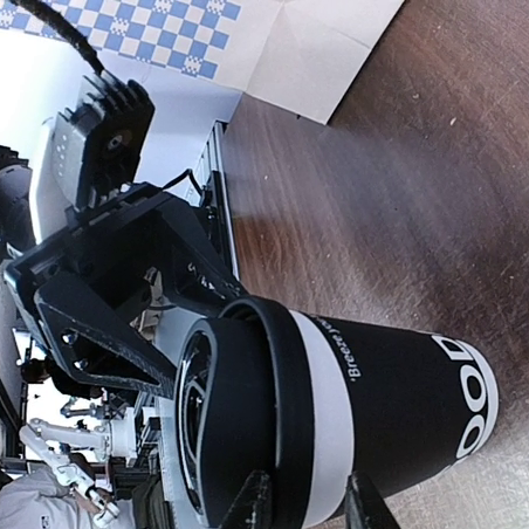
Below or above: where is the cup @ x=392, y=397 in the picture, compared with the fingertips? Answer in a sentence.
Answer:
In the picture, the cup @ x=392, y=397 is above the fingertips.
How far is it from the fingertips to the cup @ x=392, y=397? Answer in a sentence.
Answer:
The fingertips are 4.0 cm from the cup @ x=392, y=397.
